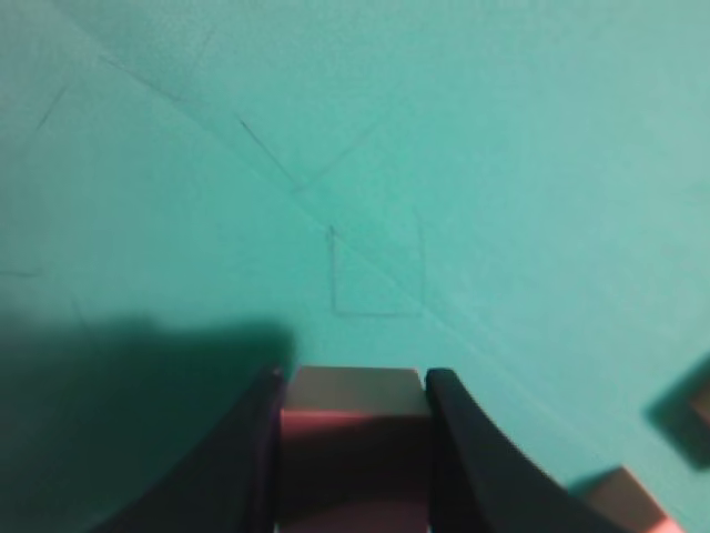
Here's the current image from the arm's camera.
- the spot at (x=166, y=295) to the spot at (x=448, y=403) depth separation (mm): 81
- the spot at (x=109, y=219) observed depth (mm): 177
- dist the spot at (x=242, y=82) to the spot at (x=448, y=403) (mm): 120
